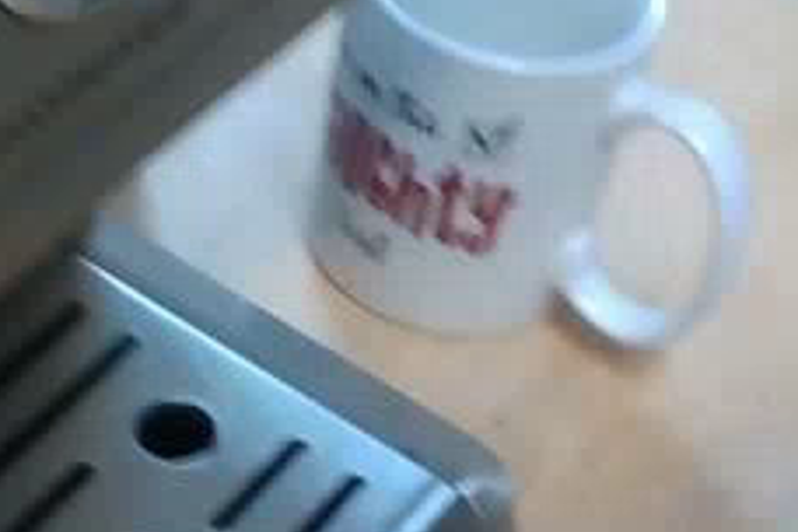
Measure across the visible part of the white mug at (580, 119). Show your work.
Physical size ~ 10.4 cm
Edges: (334, 75), (738, 147)
Size in the image = sqrt((738 - 334)**2 + (147 - 75)**2) = 410 px
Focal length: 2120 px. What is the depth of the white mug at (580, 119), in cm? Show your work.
Depth = focal length * physical size / size in the image = 2120 * 10.4 / 410 = 53.8 cm
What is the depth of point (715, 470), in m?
0.564
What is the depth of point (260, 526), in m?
0.453
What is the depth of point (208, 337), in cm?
49.2
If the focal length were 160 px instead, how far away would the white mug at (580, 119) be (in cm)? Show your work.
Depth = focal length * physical size / size in the image = 160 * 10.4 / 410 = 4.1 cm
